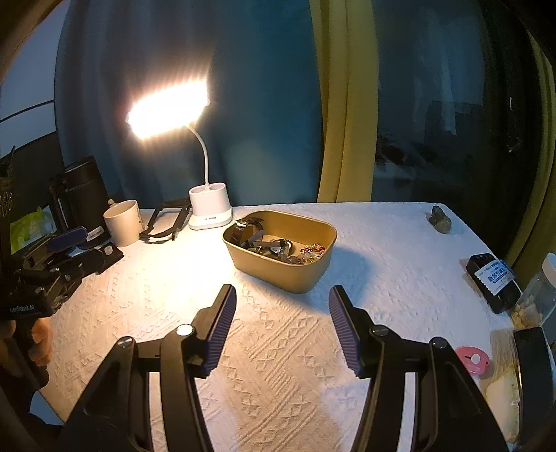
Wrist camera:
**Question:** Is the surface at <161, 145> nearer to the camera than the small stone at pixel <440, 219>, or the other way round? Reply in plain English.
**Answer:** I'd say the small stone at pixel <440, 219>.

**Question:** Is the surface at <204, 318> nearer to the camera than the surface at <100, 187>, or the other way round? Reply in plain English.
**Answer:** I'd say the surface at <204, 318>.

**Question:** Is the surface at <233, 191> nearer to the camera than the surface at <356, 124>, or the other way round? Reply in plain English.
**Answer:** I'd say the surface at <356, 124>.

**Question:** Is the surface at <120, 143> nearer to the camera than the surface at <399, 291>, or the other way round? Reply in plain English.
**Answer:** I'd say the surface at <399, 291>.

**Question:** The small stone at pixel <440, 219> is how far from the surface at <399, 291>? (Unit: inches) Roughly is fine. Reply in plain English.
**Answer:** The distance is about 10 inches.

